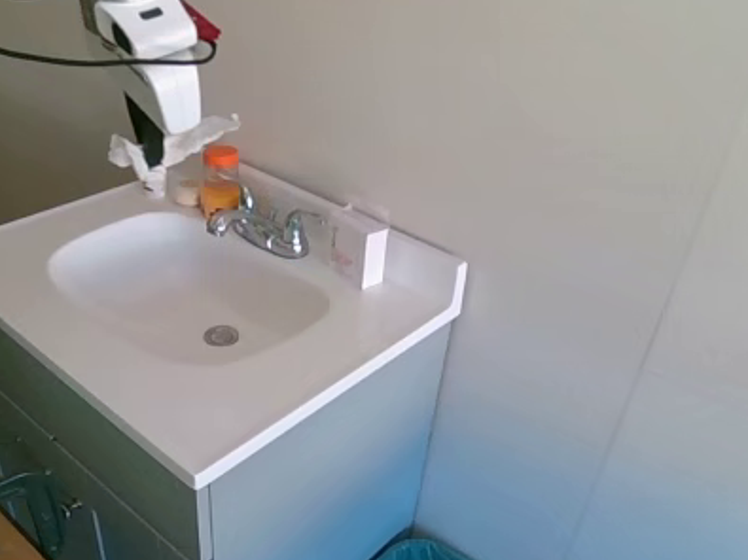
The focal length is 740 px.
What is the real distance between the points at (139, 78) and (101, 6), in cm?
7.4
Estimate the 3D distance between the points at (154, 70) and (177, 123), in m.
0.056
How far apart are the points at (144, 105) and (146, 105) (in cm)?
0.6
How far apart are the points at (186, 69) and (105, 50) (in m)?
0.136
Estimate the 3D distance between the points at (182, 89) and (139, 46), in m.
0.058
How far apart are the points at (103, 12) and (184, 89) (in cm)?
9.8
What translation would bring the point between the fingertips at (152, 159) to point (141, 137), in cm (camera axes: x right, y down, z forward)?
-0.5, -1.6, -3.8
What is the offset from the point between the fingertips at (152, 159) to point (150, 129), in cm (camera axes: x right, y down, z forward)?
0.8, -2.1, -4.9
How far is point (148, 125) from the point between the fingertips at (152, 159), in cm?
6.0
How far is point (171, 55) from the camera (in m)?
0.697
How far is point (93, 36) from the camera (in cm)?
79.7
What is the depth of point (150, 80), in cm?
69.2
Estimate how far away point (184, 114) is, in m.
0.727
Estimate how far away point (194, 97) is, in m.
0.722
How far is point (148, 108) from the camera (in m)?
0.746
